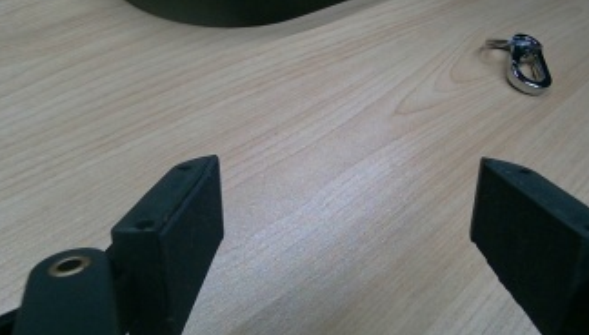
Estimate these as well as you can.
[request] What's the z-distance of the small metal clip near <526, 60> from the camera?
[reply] 21.6 cm
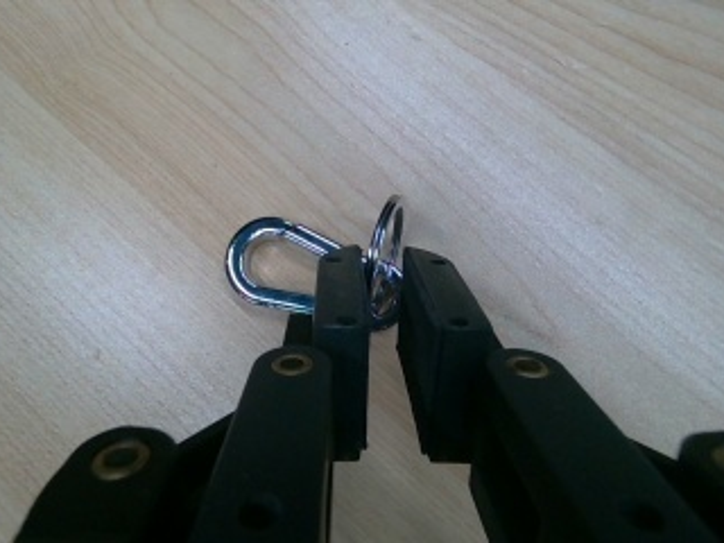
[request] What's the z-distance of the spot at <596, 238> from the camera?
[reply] 13.0 cm
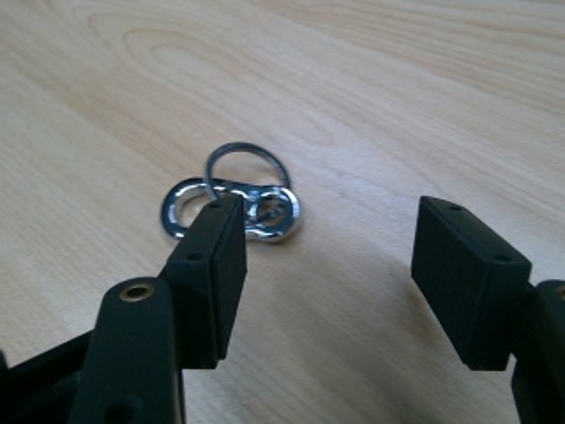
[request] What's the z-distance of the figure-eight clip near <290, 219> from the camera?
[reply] 12.4 cm
